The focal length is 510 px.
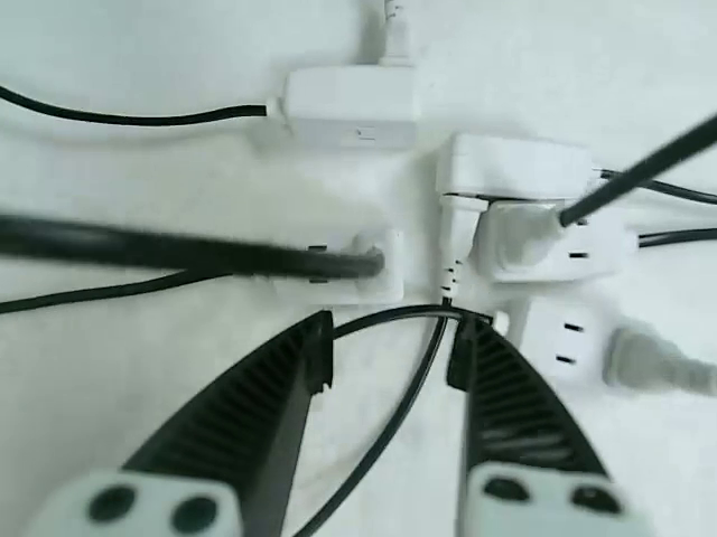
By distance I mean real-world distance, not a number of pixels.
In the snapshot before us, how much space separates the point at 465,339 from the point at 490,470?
0.047 meters

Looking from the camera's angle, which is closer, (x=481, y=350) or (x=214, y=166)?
(x=481, y=350)

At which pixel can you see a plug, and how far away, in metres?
(513,229), 0.174 metres

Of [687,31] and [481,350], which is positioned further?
[687,31]

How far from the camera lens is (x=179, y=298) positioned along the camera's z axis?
0.678ft

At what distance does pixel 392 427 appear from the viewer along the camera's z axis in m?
0.196

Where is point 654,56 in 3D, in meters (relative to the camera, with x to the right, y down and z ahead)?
(0.122, -0.084, 0.207)

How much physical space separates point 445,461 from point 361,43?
17.2 cm

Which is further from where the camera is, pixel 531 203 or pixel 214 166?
pixel 214 166

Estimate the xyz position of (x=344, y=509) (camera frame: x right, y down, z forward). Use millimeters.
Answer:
(-3, 96, 197)

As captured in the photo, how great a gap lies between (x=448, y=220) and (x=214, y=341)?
104mm

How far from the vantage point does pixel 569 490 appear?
77mm

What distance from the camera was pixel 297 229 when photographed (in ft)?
0.677

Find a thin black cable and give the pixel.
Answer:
[387,431]

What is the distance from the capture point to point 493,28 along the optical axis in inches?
8.27

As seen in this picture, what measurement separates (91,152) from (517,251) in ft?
0.574

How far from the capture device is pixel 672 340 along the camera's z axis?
0.198 m

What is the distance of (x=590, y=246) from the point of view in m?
0.188

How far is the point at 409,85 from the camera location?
182 mm
